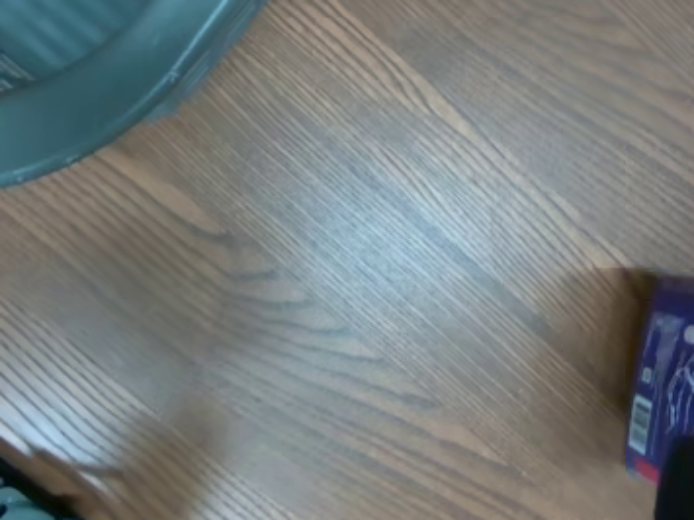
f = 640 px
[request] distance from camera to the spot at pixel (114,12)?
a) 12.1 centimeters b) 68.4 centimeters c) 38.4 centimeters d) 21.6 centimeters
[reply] c
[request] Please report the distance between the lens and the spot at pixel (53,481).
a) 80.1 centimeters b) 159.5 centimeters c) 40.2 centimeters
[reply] c
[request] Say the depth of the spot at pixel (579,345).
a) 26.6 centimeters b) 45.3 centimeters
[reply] b
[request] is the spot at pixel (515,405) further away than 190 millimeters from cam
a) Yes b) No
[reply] a
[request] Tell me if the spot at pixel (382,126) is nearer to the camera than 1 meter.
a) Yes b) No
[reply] a
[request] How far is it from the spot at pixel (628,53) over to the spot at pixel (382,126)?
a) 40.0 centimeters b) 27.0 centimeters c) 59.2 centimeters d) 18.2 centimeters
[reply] d
